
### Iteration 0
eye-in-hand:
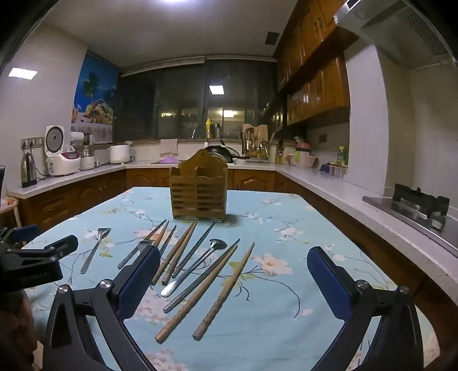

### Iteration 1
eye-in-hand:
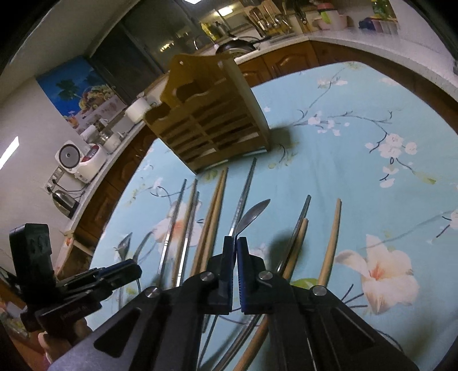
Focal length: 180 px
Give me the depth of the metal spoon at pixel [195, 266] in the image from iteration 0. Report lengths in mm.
268 mm

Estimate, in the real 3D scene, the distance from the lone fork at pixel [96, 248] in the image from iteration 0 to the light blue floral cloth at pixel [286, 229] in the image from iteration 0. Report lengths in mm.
435 mm


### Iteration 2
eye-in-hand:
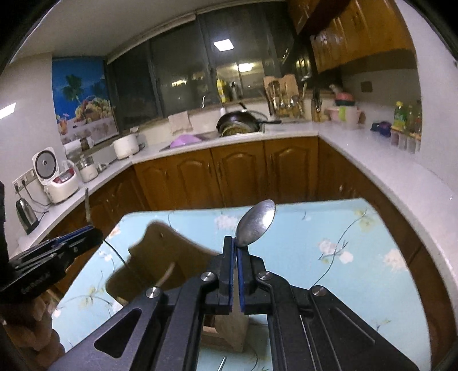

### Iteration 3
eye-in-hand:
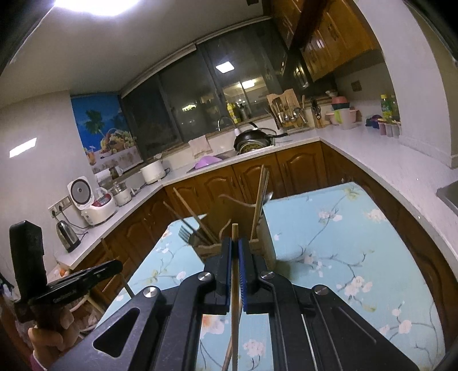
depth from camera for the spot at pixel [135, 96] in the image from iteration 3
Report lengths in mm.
1936 mm

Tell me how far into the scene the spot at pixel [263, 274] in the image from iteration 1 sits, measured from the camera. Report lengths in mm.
80 mm

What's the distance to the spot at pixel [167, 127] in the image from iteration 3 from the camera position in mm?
2069 mm

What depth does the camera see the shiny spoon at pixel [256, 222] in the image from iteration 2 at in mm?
111 mm

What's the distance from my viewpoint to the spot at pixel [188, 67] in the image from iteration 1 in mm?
207 mm

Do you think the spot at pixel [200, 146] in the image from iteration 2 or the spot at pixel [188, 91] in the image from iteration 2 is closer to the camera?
the spot at pixel [200, 146] in the image from iteration 2

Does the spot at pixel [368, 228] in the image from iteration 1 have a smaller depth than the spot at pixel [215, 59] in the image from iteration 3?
yes

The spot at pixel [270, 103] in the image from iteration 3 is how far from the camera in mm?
1432 mm

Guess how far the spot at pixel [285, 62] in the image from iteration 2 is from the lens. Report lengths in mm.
1293 mm

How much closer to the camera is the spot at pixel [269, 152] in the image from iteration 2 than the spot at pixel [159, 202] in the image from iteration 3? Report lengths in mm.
425 mm

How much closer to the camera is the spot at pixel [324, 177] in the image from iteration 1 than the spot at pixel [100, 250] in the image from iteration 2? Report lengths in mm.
239 mm

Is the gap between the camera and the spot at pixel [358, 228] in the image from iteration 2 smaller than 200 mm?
no

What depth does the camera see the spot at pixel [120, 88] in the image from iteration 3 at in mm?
1807 mm

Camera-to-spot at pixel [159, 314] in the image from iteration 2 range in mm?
57 mm

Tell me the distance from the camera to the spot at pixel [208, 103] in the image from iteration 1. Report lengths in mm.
194 mm

